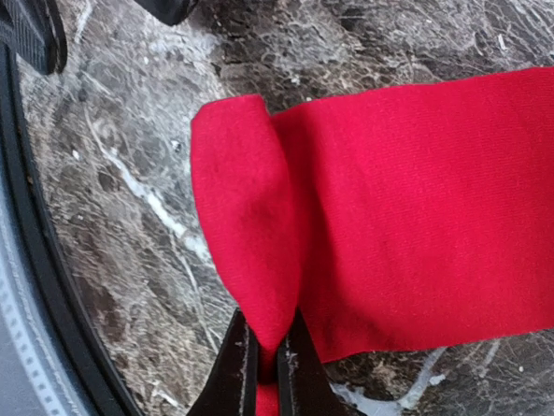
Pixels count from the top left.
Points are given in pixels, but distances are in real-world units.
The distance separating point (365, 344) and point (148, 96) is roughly 128 mm.
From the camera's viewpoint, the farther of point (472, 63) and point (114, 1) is point (114, 1).
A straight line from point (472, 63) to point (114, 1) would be 179 mm long.
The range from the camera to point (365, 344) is 88 mm.
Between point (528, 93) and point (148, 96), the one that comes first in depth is point (528, 93).
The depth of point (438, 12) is 85 mm.
